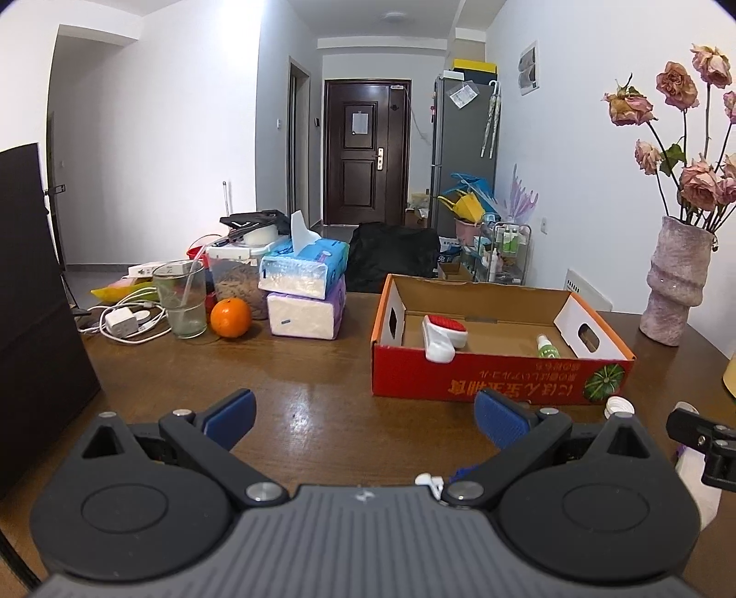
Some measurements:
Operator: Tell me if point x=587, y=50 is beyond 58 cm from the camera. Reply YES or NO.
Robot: YES
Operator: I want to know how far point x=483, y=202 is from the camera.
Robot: 245 cm
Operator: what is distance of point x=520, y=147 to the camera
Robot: 207 cm
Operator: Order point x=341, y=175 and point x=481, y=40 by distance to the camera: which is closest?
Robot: point x=481, y=40
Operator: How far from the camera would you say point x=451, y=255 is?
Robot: 277 cm
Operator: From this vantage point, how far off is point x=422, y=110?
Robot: 402 cm
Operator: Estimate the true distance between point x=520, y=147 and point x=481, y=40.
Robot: 180 cm
